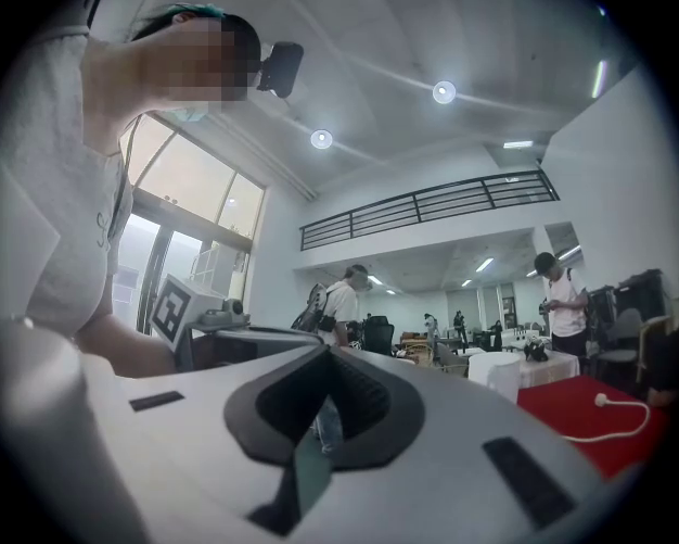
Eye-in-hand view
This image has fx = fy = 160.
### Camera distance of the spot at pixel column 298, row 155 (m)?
~3.670 m

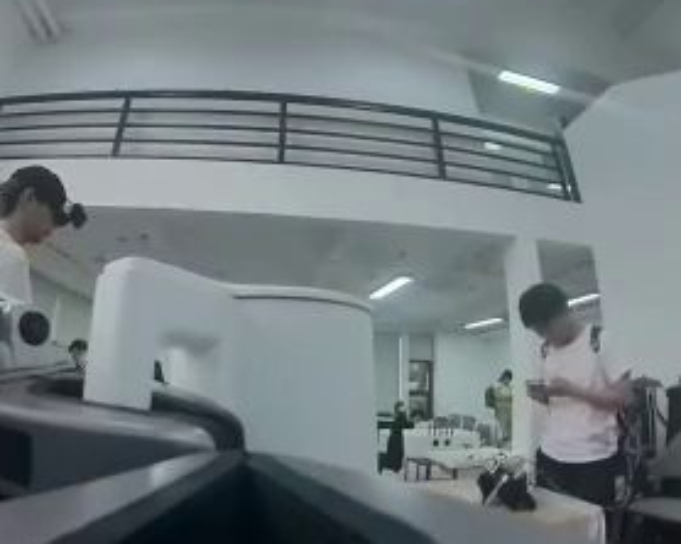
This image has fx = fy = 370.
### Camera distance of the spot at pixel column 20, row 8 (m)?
~2.567 m

